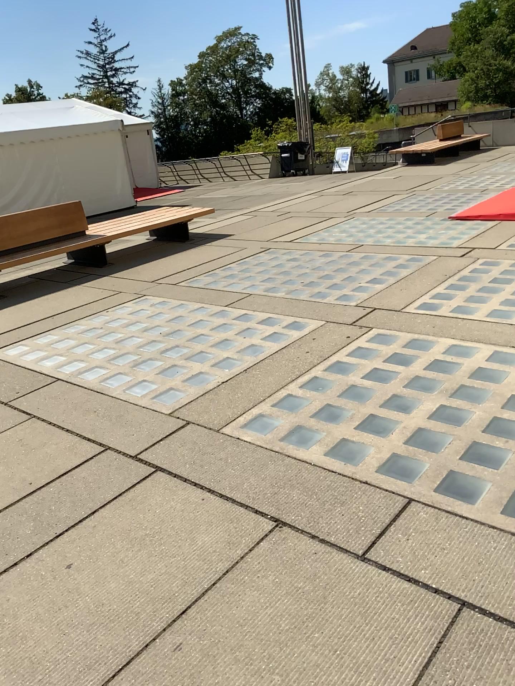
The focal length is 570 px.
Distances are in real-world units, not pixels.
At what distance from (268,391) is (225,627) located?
172 cm

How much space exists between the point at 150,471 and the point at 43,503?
0.50m

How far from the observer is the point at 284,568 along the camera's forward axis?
205 cm

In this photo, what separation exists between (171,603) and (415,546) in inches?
34.8

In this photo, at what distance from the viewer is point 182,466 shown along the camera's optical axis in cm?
276

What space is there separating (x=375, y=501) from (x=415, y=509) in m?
0.16

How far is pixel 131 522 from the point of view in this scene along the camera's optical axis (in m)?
2.39

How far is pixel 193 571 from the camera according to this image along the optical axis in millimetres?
2082

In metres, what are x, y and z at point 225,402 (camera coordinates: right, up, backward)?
(-0.18, -0.39, -3.35)

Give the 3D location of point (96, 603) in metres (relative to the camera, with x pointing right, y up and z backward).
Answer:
(-0.56, -0.93, -1.99)

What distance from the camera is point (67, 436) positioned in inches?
125

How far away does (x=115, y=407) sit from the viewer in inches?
135

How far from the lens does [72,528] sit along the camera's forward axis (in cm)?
240

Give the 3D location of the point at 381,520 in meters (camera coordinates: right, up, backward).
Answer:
(0.48, -0.72, -2.21)

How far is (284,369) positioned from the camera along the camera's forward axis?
374 cm

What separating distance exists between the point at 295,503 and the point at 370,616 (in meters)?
0.63

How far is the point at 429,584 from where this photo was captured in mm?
1890
